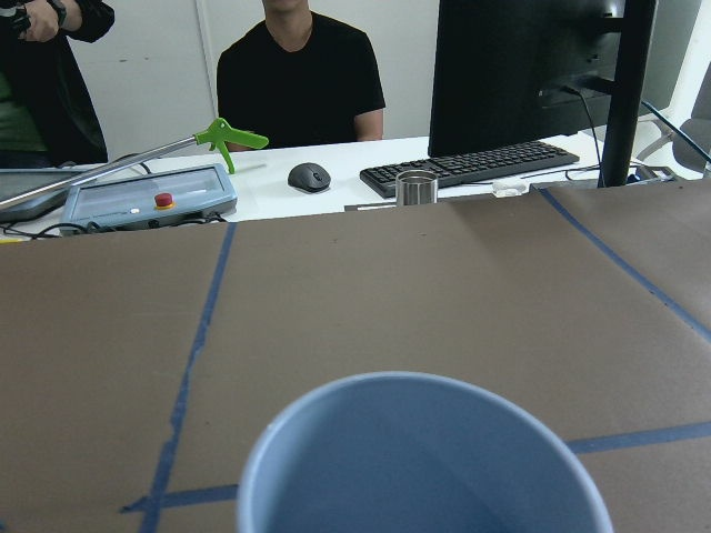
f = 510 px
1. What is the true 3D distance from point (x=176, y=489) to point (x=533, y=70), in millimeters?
670 mm.
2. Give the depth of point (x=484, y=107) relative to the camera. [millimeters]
701 mm.
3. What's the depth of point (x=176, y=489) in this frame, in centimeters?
29.8 cm.
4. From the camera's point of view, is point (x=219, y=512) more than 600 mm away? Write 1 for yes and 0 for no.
0
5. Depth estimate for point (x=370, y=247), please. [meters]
0.561 m.
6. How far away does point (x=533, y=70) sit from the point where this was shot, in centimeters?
70.8 cm.
